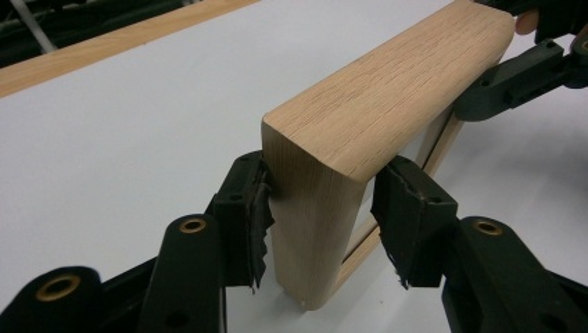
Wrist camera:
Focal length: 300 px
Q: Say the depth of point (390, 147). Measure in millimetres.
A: 81 mm
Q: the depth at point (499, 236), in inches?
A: 2.5 in
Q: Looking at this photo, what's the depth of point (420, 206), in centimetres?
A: 6.7 cm
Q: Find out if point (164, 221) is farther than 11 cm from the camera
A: yes
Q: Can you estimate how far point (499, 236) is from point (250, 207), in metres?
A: 0.056 m
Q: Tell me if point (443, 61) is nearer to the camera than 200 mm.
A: yes
